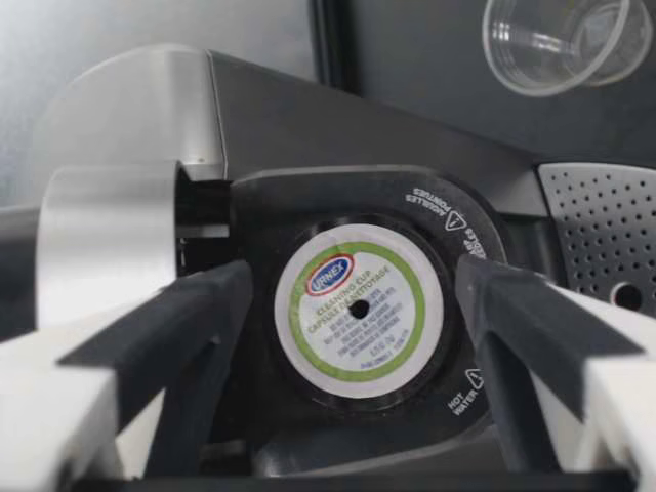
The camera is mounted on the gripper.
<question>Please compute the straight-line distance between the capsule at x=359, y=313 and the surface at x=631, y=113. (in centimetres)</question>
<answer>28.6 cm</answer>
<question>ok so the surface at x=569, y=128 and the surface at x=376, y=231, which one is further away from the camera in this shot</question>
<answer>the surface at x=569, y=128</answer>
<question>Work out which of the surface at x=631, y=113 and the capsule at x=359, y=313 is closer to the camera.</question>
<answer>the capsule at x=359, y=313</answer>
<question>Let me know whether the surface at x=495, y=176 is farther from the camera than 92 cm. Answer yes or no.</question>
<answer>no</answer>
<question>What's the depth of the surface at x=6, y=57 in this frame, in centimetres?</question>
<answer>66.4 cm</answer>
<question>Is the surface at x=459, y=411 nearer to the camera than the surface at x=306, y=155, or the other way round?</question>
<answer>the surface at x=459, y=411</answer>
